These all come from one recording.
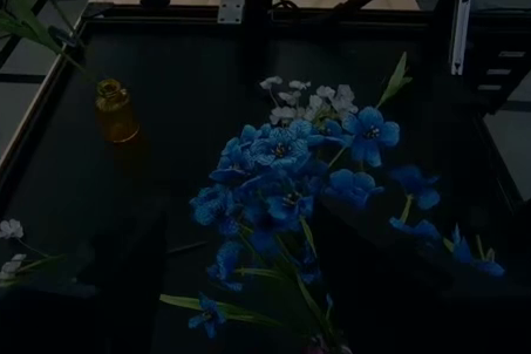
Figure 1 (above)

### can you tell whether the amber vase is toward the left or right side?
left

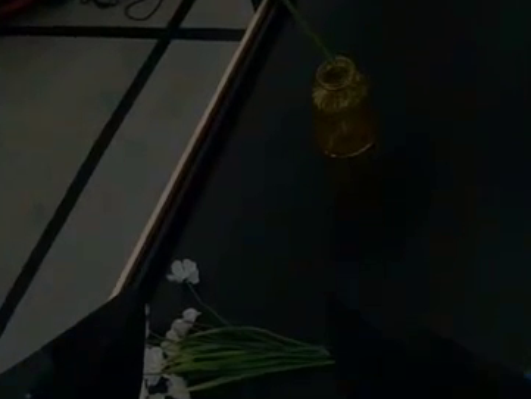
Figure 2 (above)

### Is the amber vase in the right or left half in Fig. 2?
right

